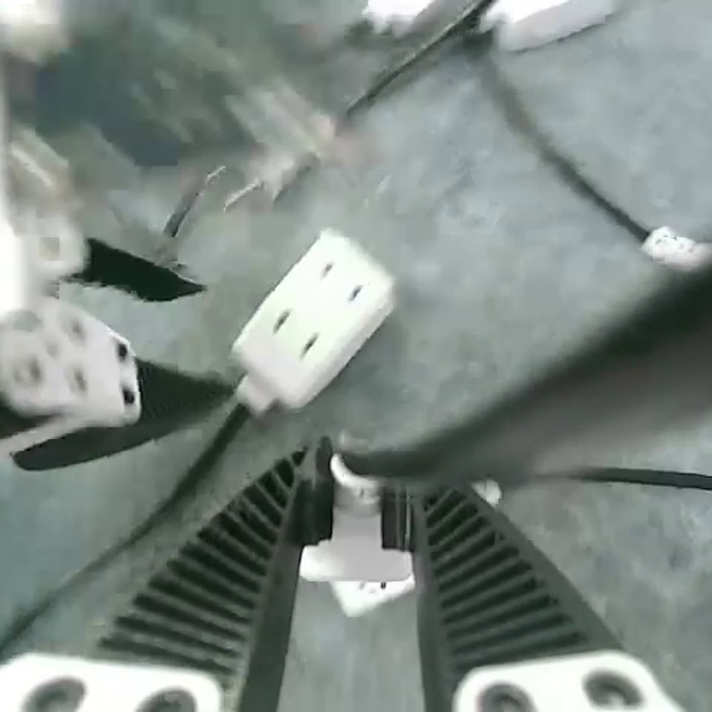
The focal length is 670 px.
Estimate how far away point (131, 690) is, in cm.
7.2
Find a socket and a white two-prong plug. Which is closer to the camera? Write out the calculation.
Socket: at (315, 319), depth ~ 21.9 cm
White two-prong plug: at (353, 552), depth ~ 12.6 cm
Compare the depths: 12.6 < 21.9
Closer: white two-prong plug
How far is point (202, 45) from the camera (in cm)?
27.9
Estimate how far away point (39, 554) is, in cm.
21.4
